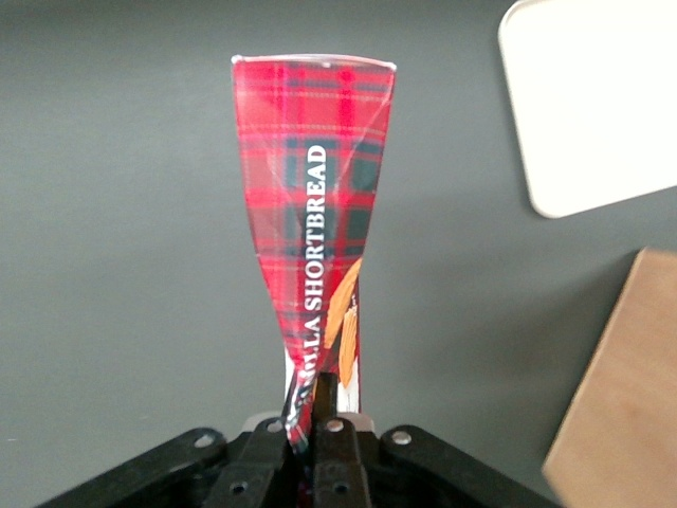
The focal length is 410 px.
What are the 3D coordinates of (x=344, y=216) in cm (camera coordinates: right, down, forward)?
(0.1, -1.1, 10.7)

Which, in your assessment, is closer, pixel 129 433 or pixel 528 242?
pixel 528 242

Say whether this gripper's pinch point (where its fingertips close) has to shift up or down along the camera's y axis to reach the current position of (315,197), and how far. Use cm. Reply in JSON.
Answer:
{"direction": "up", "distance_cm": 6.8}

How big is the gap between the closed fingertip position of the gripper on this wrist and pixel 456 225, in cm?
42.7

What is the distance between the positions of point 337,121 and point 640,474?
1.839ft

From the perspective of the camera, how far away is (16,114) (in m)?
0.520

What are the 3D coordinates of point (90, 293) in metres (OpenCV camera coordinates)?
(-0.351, 0.048, 0.570)

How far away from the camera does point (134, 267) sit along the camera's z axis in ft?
1.841

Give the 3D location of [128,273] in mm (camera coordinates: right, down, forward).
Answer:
(-294, 19, 563)

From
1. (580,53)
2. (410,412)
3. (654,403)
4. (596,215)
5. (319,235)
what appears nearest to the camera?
(319,235)

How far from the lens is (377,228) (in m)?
0.548

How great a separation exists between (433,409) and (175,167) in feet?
1.621

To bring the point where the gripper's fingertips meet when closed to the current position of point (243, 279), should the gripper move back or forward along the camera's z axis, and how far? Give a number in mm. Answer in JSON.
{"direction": "forward", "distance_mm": 400}

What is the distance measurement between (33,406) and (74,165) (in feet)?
1.209

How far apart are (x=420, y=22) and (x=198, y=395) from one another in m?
0.585

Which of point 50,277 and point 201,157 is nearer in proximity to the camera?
point 201,157

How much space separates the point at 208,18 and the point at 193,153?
163 millimetres

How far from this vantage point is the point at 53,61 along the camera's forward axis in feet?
1.661

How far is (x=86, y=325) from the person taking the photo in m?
0.580

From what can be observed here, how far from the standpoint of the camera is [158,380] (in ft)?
1.961

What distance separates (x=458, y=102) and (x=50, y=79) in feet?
1.680

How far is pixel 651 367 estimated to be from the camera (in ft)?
1.566

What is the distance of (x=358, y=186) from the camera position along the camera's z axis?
4.21 inches

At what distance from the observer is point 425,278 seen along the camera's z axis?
0.561 meters

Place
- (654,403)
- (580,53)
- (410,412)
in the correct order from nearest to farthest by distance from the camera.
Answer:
(654,403)
(580,53)
(410,412)

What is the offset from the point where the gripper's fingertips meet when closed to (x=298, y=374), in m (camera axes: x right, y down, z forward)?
(0.000, -0.020, -0.049)
